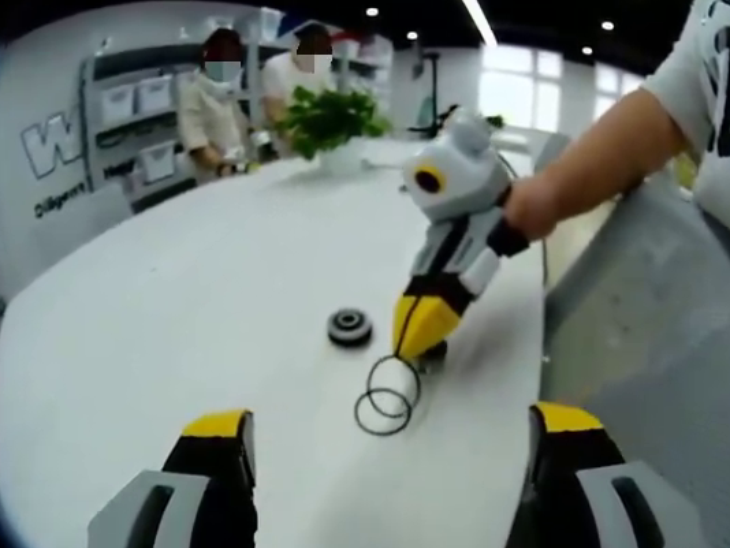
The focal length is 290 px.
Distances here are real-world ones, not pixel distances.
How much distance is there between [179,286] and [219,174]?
95.1 centimetres

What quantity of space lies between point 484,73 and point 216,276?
16.695ft

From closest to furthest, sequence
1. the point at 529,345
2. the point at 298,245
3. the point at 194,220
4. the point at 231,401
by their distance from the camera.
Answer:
the point at 231,401
the point at 529,345
the point at 298,245
the point at 194,220

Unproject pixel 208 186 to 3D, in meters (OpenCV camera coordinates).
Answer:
(-0.632, -0.349, 1.009)

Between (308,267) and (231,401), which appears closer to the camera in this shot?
(231,401)

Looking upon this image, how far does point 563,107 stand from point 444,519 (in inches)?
205.42

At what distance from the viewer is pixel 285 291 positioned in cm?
35.7

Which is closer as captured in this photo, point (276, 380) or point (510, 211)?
point (510, 211)

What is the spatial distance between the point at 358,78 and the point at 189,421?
4.47 meters

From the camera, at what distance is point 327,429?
0.20 m

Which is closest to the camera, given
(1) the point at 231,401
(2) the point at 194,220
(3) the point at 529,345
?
(1) the point at 231,401

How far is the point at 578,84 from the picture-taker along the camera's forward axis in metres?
2.94

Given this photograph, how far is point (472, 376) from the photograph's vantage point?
22.9cm

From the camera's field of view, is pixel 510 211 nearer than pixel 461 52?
Yes

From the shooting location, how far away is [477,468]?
157 millimetres

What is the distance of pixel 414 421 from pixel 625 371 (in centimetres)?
18.6

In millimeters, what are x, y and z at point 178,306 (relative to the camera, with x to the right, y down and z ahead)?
(-255, 43, 336)

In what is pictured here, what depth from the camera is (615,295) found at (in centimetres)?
21.0

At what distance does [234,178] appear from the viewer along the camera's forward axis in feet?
3.58

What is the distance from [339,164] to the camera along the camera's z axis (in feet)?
2.88

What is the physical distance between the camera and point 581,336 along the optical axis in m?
0.24

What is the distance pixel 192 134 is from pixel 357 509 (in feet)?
4.62

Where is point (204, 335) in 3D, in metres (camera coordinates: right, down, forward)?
(-0.183, 0.068, 0.289)
